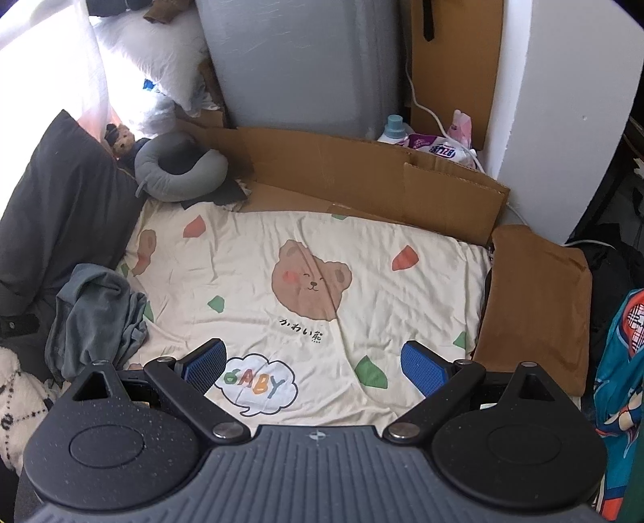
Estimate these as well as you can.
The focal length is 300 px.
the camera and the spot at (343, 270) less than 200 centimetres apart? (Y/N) Y
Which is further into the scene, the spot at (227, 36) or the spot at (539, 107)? the spot at (227, 36)
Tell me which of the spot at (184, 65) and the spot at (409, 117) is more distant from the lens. the spot at (409, 117)
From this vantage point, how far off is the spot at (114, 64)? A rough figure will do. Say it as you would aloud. sixty-two centimetres
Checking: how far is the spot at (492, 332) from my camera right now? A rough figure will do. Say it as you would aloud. forty-eight centimetres
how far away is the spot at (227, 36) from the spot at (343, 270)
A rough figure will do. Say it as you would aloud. sixty-nine centimetres
